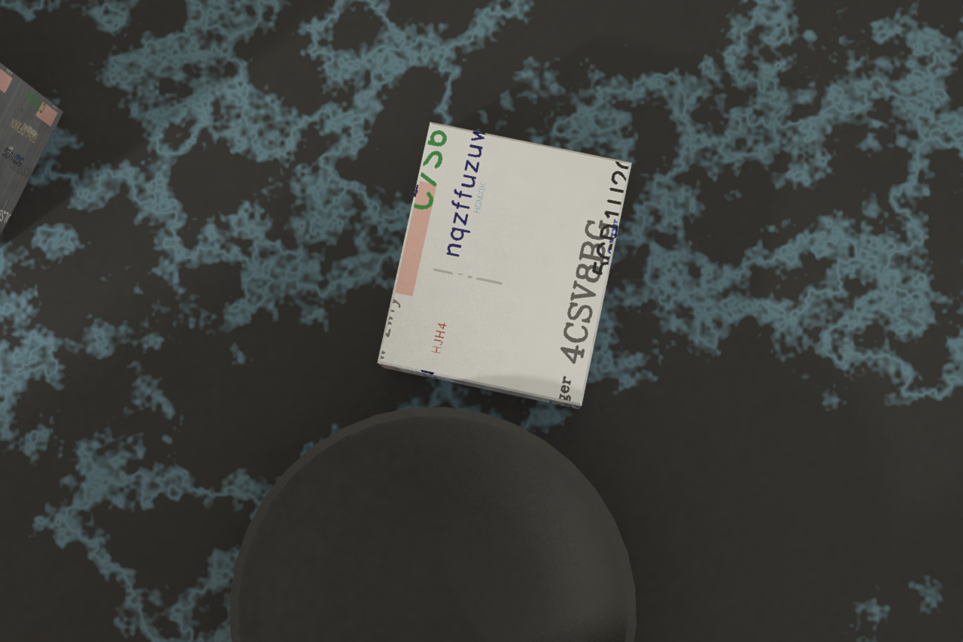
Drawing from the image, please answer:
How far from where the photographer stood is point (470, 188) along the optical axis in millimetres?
549

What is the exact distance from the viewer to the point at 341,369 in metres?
0.572

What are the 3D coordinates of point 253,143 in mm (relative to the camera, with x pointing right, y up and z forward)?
(-85, 67, 581)

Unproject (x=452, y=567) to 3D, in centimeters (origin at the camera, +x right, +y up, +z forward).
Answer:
(-1.0, -8.9, 56.0)

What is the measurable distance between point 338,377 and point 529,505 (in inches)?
3.34

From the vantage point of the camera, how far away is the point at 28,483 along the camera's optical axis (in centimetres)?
57.1

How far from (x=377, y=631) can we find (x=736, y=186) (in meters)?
0.209

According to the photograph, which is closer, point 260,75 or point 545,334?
point 545,334

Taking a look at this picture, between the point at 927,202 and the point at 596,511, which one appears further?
the point at 927,202

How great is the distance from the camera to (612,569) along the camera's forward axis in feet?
1.757

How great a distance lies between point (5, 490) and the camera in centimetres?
57.1

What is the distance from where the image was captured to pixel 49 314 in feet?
1.895

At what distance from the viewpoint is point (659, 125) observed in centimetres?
57.7

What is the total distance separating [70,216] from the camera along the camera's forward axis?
58.1 cm

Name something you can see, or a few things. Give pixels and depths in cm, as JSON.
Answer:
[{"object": "box", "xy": [505, 265], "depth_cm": 54.6}]

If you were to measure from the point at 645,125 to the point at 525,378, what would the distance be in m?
0.109

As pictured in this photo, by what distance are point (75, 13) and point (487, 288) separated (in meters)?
0.193
